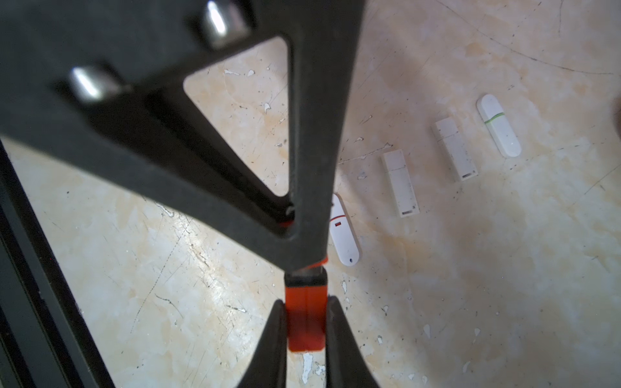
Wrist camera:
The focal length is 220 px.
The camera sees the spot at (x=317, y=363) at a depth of 62 millimeters.
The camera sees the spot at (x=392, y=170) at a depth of 196 millimeters.
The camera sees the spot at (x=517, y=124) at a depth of 214 millimeters.
